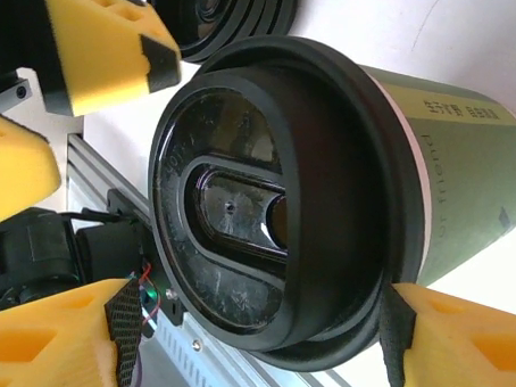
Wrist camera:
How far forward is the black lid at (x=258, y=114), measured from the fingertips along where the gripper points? approx. 2.5 centimetres
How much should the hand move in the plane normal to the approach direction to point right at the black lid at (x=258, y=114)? left by 0.1 centimetres / up by 3.2 centimetres
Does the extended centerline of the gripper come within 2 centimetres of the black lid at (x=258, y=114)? no
